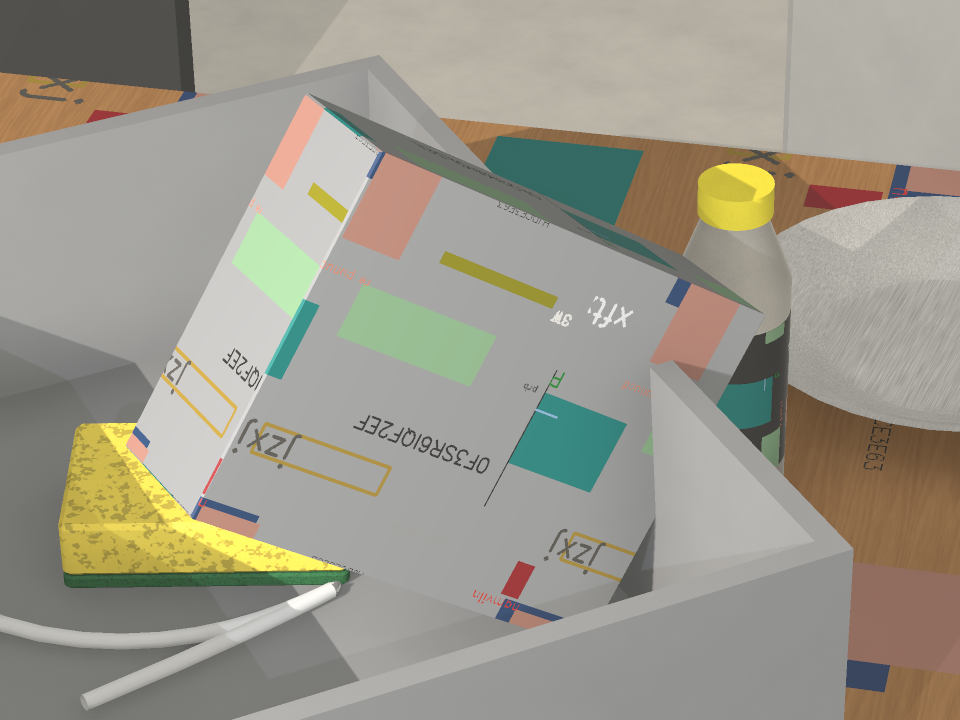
the box at x=432, y=375 z distance from camera	1.17 metres.
d(the spot at x=625, y=663, the box at x=432, y=375)	0.14 metres.
deeper object, the spot at x=652, y=231 vs the spot at x=592, y=253	The spot at x=652, y=231.
lens-to-spot at x=625, y=663 distance	1.09 metres.
the spot at x=526, y=469 z distance from camera	1.20 metres.
the spot at x=665, y=366 depth value	1.21 metres.
the spot at x=43, y=373 depth estimate	1.41 metres.
